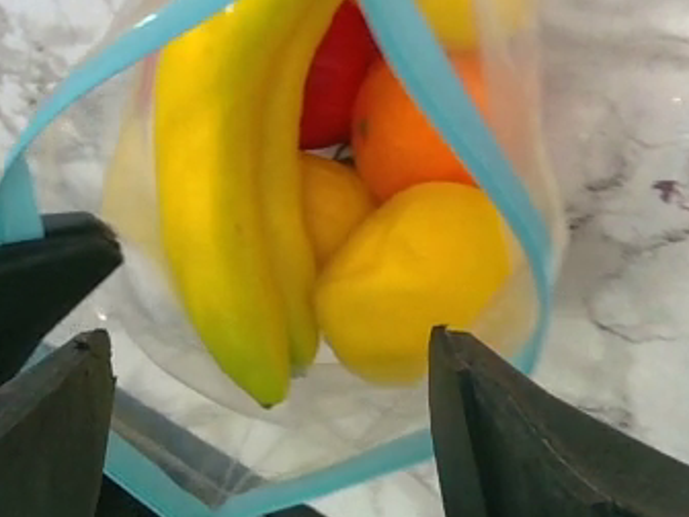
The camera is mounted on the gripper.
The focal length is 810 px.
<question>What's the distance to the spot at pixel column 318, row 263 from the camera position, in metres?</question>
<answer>0.290</answer>
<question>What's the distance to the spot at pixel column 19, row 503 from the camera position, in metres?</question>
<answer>0.098</answer>
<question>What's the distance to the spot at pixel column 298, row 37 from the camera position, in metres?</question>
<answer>0.272</answer>
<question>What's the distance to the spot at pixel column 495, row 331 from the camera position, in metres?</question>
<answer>0.262</answer>
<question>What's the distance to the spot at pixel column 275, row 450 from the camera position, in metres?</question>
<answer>0.424</answer>
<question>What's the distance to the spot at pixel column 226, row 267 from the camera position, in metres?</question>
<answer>0.265</answer>
